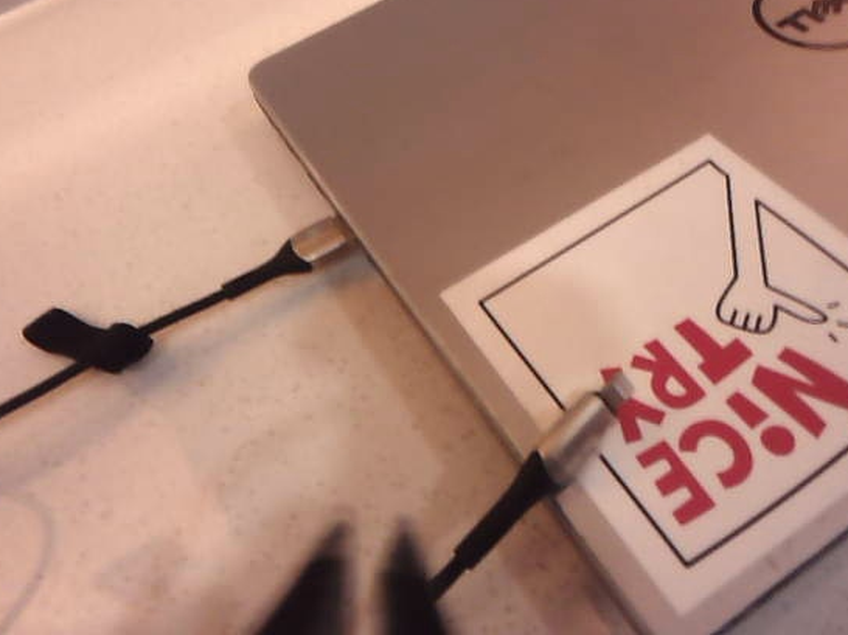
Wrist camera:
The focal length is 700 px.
<question>If the sticker at column 704, row 387 rolls and bumps the plug at column 325, row 239, does the plug at column 325, row 239 get pushed right or left as the camera sees it?</question>
<answer>Left.</answer>
<question>Which side should I shove the sticker at column 704, row 387 from, left or right, so it slides out of the frame across the closer side edge?</question>
<answer>Left.</answer>
